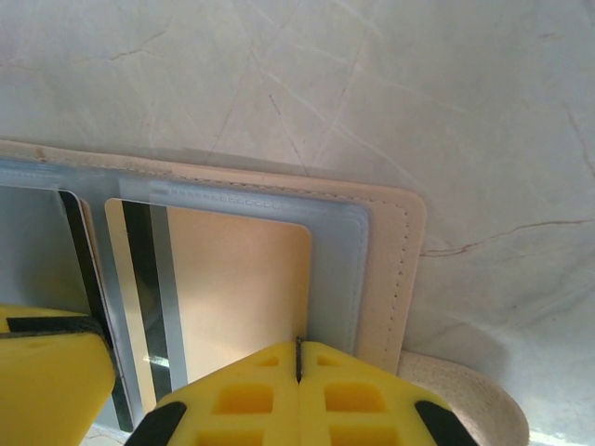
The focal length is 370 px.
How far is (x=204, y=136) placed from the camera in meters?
0.085

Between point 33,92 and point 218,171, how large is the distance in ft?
0.187

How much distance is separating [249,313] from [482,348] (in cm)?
5.7

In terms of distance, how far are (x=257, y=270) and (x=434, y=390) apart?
0.054m

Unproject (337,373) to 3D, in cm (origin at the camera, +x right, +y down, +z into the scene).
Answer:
(0.9, 3.0, 7.3)

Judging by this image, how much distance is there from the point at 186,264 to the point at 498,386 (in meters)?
0.082

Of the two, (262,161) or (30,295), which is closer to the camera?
(262,161)

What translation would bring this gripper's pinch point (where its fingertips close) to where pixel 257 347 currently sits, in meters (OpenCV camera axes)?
(-0.011, -0.002, 0.007)

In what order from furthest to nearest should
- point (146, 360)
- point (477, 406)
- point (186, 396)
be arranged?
point (146, 360) > point (477, 406) > point (186, 396)

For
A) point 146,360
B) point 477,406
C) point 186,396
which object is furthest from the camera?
point 146,360

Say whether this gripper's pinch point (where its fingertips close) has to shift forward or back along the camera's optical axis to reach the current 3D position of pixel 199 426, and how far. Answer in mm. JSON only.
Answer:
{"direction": "back", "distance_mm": 36}

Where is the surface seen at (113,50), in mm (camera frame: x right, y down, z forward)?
(-42, -40, 84)

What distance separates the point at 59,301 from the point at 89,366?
0.028 meters

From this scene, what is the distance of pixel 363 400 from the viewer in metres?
0.071

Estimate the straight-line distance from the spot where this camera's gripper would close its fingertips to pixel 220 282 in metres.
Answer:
0.029

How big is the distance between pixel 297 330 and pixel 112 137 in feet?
0.227

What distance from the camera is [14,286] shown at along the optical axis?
118 millimetres

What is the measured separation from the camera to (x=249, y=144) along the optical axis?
82 millimetres

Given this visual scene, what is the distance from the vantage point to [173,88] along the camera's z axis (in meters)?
0.083

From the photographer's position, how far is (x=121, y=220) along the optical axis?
0.315 feet

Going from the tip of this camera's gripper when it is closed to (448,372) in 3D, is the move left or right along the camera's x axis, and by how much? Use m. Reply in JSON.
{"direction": "right", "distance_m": 0.036}

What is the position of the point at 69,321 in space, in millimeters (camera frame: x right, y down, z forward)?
(-63, 28, 102)

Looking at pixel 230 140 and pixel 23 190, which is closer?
pixel 230 140

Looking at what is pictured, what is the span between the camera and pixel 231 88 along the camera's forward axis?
0.258 feet

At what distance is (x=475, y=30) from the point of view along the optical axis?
61 mm

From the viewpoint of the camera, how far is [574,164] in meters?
0.064
